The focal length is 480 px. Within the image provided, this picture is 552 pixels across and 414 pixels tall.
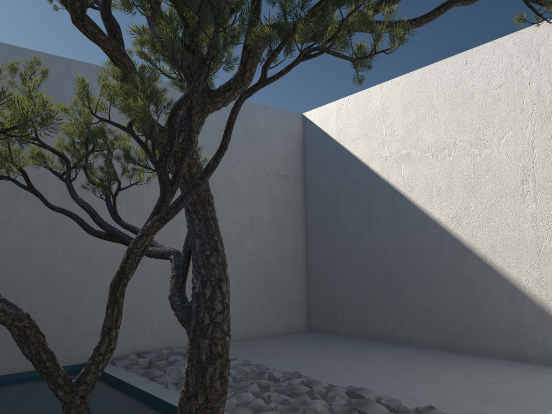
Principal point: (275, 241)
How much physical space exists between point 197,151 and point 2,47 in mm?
3225

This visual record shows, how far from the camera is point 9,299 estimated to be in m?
3.93

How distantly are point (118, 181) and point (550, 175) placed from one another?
10.9 feet

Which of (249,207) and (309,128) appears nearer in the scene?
(249,207)

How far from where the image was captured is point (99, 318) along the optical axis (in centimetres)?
438

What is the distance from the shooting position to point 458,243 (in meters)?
4.40

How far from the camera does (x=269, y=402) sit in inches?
116

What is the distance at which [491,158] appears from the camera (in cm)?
416

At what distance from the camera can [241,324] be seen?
535cm

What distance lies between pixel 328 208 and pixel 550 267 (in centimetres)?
255

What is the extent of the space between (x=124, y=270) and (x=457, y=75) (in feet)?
13.3

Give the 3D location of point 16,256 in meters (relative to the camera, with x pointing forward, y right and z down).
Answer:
(3.98, -2.17, 0.13)

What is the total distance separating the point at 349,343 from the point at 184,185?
3619 mm

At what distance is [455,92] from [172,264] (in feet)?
11.9

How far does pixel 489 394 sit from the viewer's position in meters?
3.02

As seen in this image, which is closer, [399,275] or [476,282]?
[476,282]

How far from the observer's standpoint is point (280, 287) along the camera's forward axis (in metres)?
5.73

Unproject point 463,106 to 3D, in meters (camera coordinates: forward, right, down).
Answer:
(4.37, 1.72, -1.24)

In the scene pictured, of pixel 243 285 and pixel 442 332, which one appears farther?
pixel 243 285

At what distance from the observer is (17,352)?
13.0 feet

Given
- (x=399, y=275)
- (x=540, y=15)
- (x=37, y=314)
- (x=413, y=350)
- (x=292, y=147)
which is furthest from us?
(x=292, y=147)

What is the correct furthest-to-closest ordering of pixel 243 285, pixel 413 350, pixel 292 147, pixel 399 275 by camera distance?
1. pixel 292 147
2. pixel 243 285
3. pixel 399 275
4. pixel 413 350

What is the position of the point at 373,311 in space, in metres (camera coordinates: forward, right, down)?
(5.16, 1.06, 0.75)
